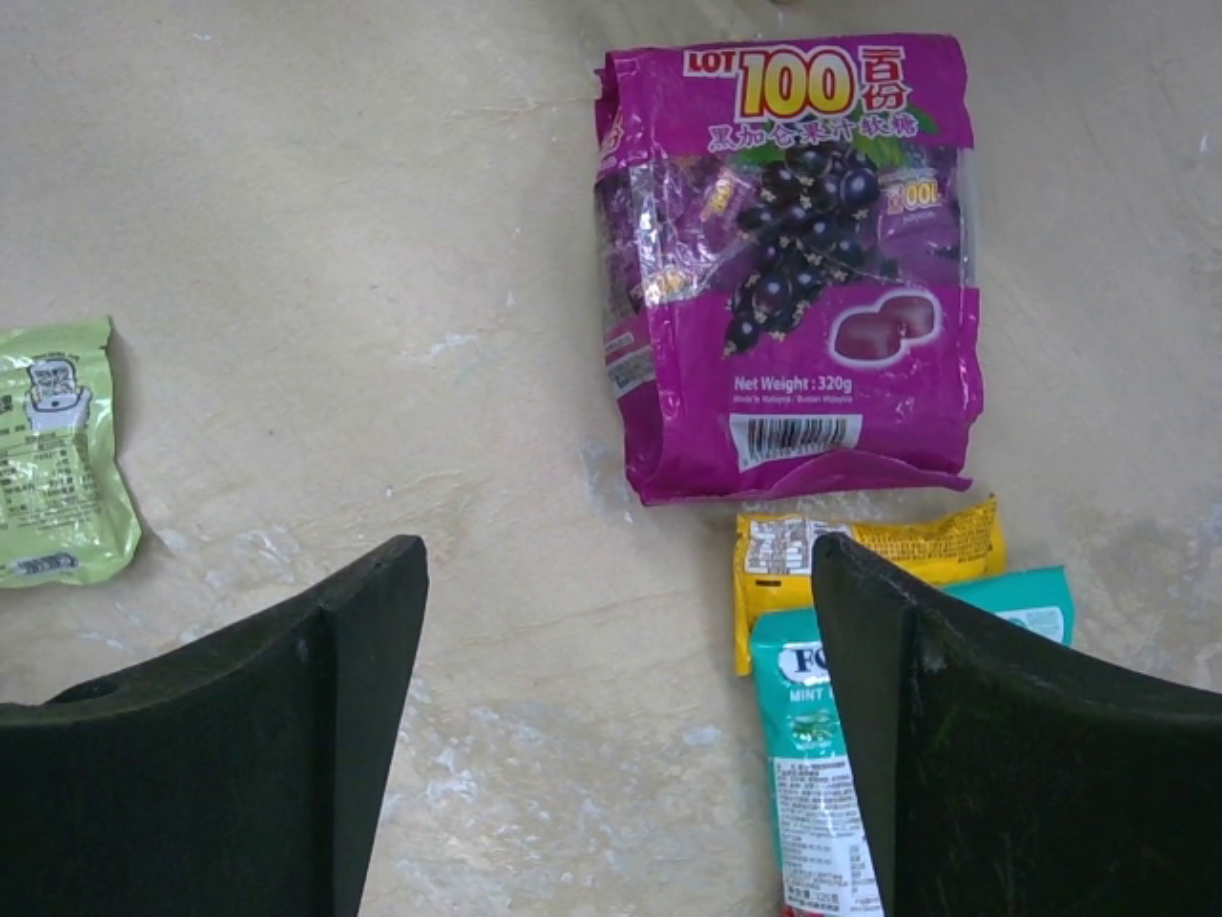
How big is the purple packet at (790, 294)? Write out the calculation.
Real span ≈ 16.1 cm
Opposite edges: (779, 44), (800, 494)
Apparent span = √((800 − 779)² + (494 − 44)²) = 450 px
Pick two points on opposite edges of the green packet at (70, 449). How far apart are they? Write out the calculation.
Real span ≈ 9.6 cm
Opposite edges: (70, 323), (70, 583)
Apparent span = 583 − 323 = 260 px
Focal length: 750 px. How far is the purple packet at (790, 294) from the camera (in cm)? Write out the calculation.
Depth = focal length × real span ÷ apparent span = 750 × 16.1 ÷ 450 = 26.8 cm
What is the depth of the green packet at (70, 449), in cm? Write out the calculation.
Depth = focal length × real span ÷ apparent span = 750 × 9.6 ÷ 260 = 27.7 cm
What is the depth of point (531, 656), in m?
0.30
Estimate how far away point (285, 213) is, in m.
0.29
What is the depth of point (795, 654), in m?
0.29
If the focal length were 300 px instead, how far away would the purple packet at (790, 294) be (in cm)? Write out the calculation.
Depth = focal length × real span ÷ apparent span = 300 × 16.1 ÷ 450 = 10.7 cm
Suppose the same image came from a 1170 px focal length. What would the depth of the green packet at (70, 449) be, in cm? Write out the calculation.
Depth = focal length × real span ÷ apparent span = 1170 × 9.6 ÷ 260 = 43.2 cm
